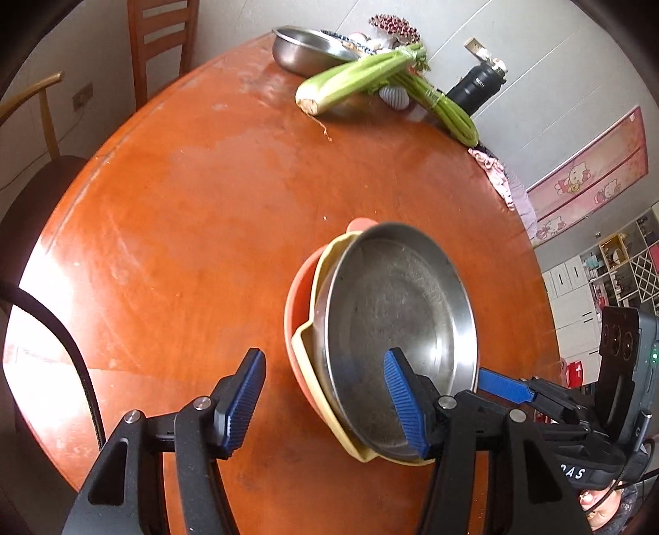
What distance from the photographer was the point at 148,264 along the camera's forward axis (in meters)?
0.126

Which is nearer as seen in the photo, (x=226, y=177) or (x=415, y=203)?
(x=226, y=177)

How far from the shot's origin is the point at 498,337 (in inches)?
10.30

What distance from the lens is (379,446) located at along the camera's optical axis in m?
0.108

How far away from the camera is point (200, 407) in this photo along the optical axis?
2.81 inches

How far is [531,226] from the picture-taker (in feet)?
3.388

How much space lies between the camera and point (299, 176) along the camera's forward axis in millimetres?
208

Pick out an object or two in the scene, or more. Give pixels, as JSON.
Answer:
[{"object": "black cable", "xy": [71, 345]}]

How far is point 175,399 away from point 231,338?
1.92 inches

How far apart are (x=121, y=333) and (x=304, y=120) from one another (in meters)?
0.281

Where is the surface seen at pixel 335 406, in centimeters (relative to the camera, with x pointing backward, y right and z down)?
(-10.3, 0.4, 5.2)

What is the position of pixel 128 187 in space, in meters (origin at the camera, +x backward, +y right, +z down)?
(-0.133, -0.146, -0.074)

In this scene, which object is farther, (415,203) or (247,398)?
(415,203)

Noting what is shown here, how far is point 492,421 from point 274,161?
9.23 inches

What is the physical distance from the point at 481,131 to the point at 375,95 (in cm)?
101.6

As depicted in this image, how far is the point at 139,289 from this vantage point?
11.9cm

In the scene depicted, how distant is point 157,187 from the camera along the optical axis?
0.145 metres

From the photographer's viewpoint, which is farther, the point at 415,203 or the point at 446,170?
the point at 446,170
